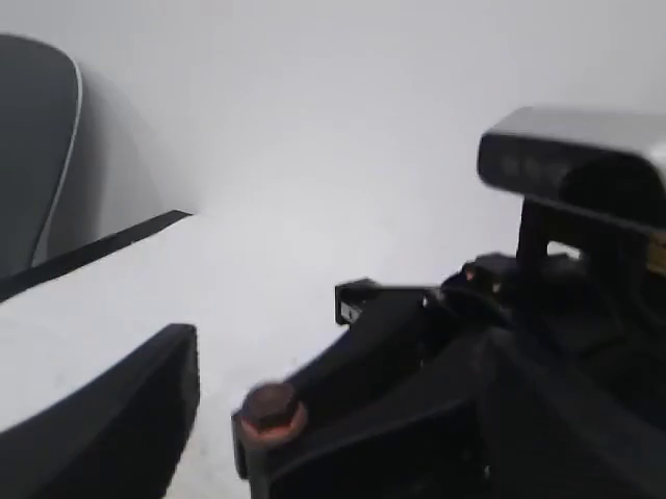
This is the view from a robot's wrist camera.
Operator: Range to the plain pale wall at (343, 104)?
Robot: About 31.4 inches.
Operator: How far from the camera would you say pixel (395, 337) is?
Robot: About 6.6 inches.
Operator: From pixel (103, 154), how far is the plain pale wall at (343, 104)?
Robot: About 19.0 inches.
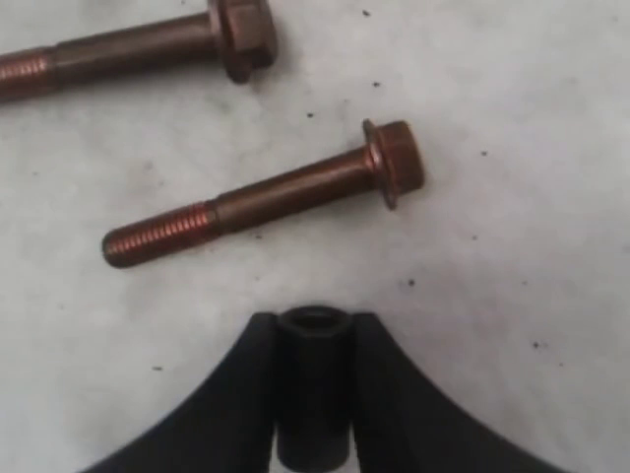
Operator: Range to the black sleeve at (313, 395)?
Robot: About 4.0 inches.
Operator: How far from the camera would you say pixel (324, 35) is?
Robot: About 4.3 inches.
Operator: From the bolt at (267, 192), how far is the black sleeve at (313, 395)?
Robot: About 1.7 inches.
